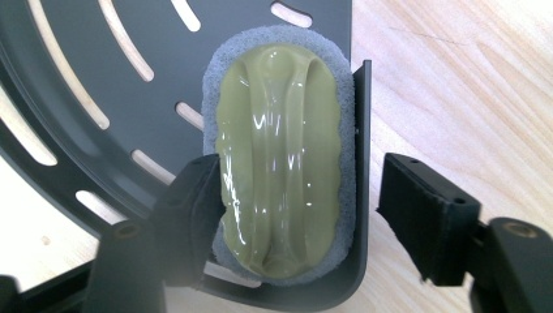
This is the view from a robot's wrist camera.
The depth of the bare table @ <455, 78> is 16.9 cm.
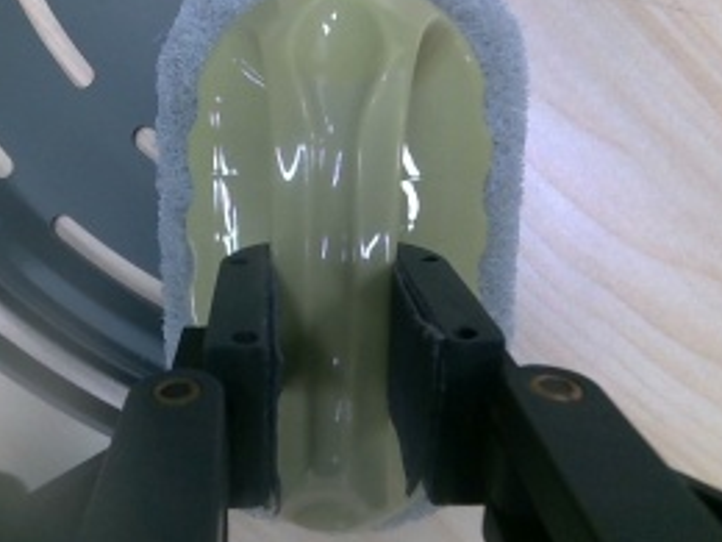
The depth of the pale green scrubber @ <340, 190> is 9.5 cm.
